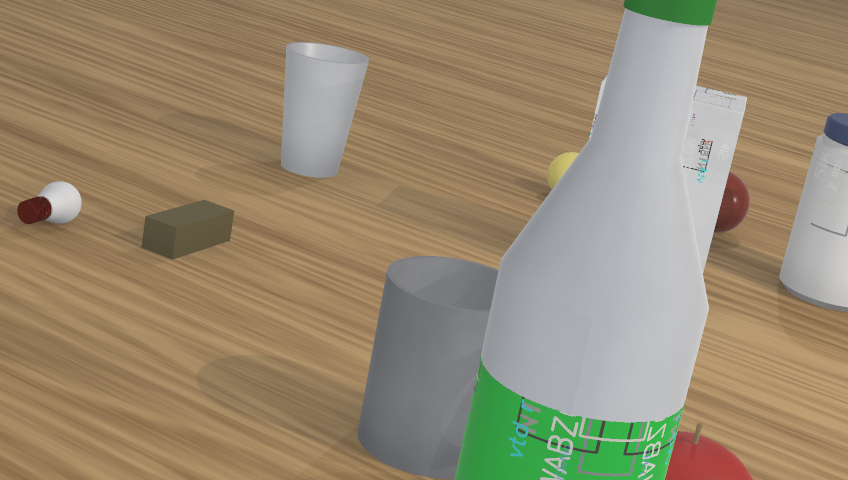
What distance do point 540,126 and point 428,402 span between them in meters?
0.87

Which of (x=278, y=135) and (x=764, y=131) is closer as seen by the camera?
(x=278, y=135)

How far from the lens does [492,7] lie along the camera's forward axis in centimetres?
232.0

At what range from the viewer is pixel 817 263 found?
1.14 meters

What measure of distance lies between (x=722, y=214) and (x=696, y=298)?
789mm

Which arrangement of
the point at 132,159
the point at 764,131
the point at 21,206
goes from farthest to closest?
the point at 764,131 → the point at 132,159 → the point at 21,206

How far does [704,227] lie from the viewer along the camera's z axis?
3.487 ft

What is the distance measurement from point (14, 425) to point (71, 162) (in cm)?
45.9

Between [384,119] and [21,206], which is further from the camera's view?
[384,119]

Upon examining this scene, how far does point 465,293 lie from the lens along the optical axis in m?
0.80

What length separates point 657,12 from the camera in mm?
474

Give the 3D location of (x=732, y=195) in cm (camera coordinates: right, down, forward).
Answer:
(27.0, -3.9, 126.7)

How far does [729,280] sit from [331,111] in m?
0.36

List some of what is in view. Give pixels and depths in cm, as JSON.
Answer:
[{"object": "block", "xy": [187, 229], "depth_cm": 99.5}, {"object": "bulb", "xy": [51, 204], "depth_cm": 99.3}]

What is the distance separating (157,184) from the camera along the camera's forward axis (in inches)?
44.92

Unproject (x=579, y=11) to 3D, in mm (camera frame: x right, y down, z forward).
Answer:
(264, -387, 2452)

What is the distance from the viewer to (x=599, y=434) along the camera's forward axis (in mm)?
495

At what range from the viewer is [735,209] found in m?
1.27
